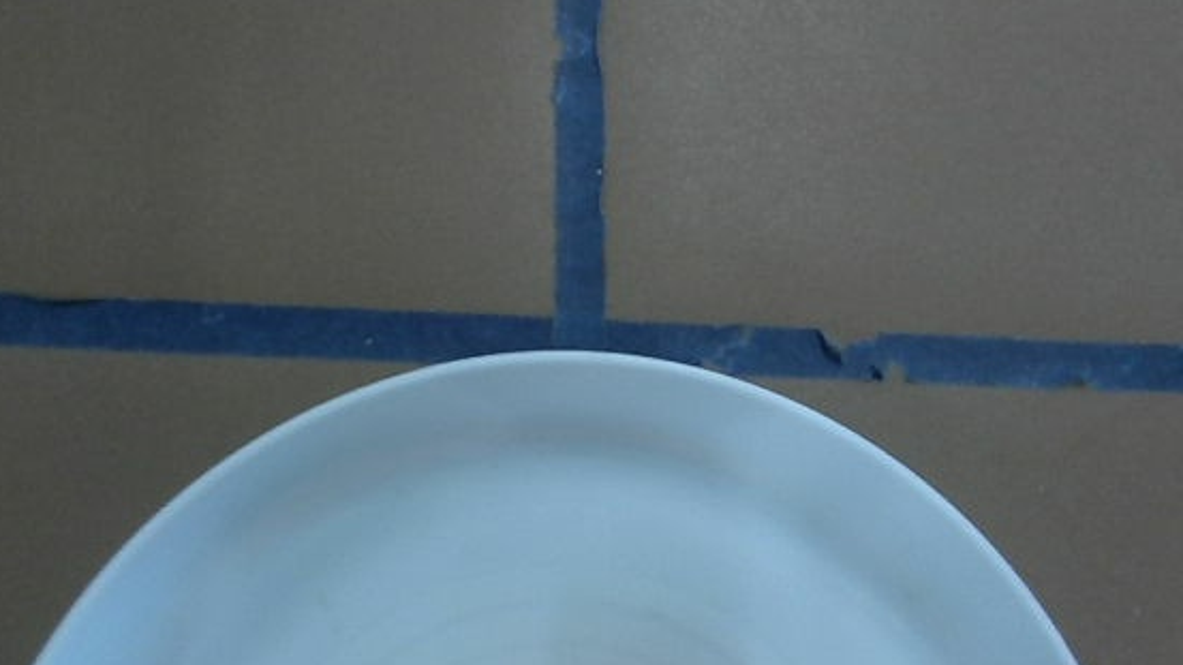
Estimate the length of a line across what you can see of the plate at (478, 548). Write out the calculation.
Physical size ≈ 15.8 cm
Opposite edges: (69, 615), (1045, 615)
Apparent size = 1045 - 69 = 976 px
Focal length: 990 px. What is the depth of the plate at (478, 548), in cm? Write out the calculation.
Depth = focal length × physical size / apparent size = 990 × 15.8 / 976 = 16.0 cm
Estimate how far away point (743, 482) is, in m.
0.174
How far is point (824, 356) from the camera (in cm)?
19.0
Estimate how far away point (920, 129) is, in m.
0.199
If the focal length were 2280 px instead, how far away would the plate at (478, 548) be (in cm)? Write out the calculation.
Depth = focal length × physical size / apparent size = 2280 × 15.8 / 976 = 36.9 cm
